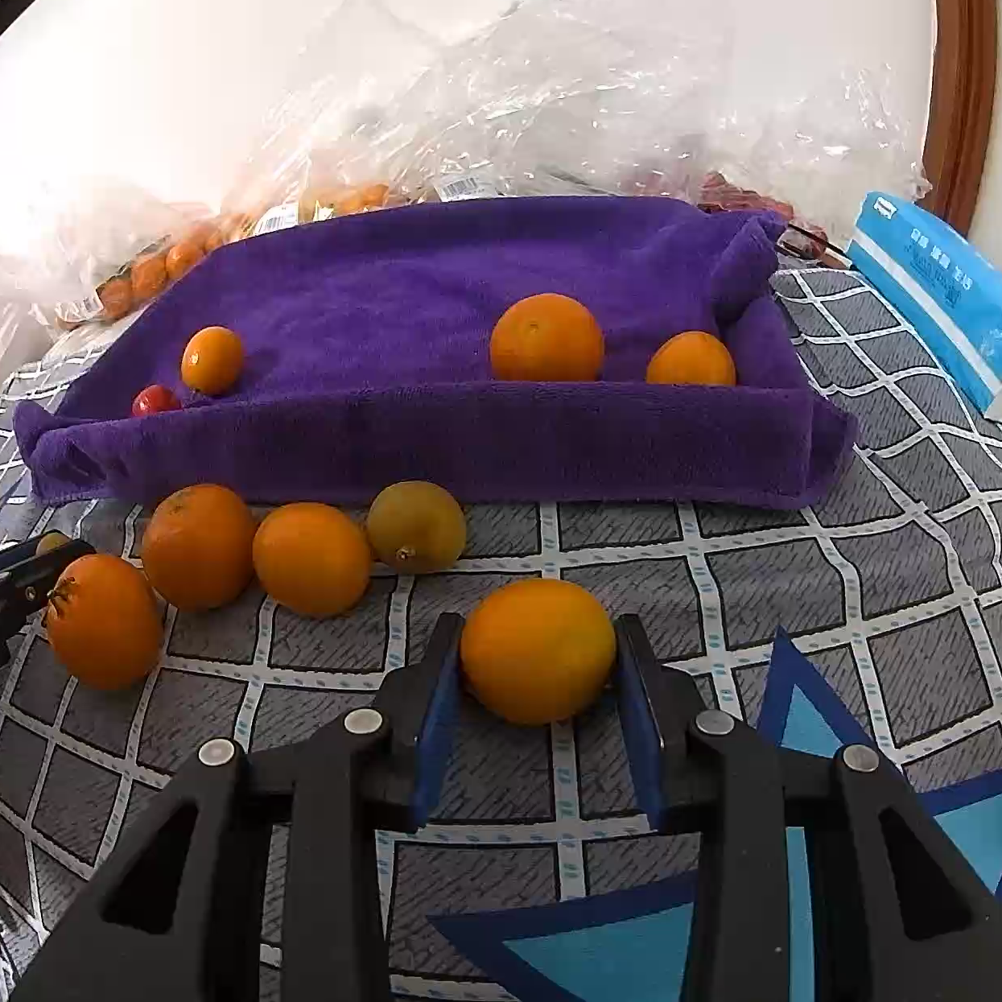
- the yellow-green fruit near <416, 527> physical width (centimetres): 2.7
- the large orange near <197, 542> depth estimate (centimetres): 11.8
